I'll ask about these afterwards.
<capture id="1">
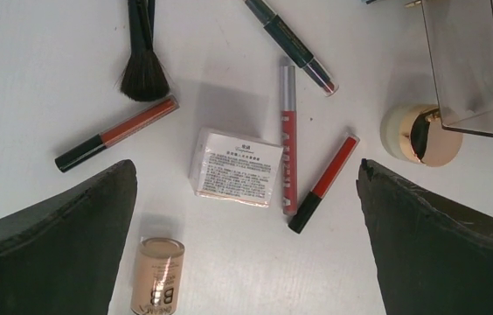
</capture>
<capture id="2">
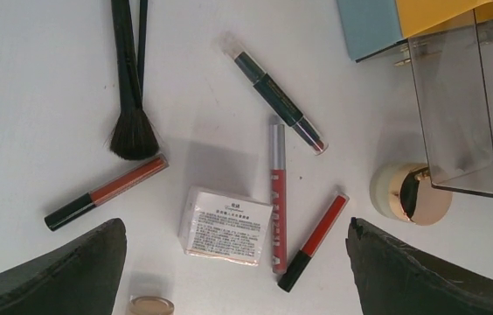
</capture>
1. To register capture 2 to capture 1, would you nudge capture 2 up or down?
up
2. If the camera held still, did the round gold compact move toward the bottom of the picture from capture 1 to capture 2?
yes
